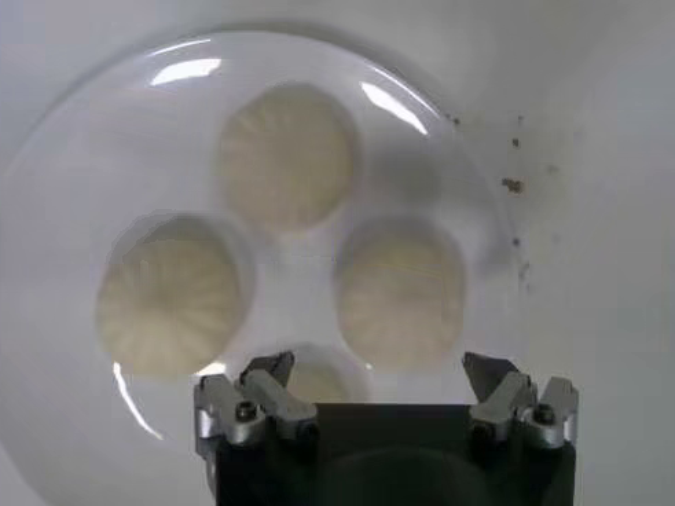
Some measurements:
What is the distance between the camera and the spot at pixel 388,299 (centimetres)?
I'd estimate 29.0 centimetres.
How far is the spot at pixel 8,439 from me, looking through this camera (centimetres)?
About 26.8 centimetres from the camera.
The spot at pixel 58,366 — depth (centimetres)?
Roughly 26.9 centimetres from the viewpoint.
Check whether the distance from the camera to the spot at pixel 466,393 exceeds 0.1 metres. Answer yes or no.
Yes
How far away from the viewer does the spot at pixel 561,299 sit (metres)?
It's roughly 0.302 metres from the lens.
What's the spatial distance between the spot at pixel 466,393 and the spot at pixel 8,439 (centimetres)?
Somewhere around 27.8 centimetres.
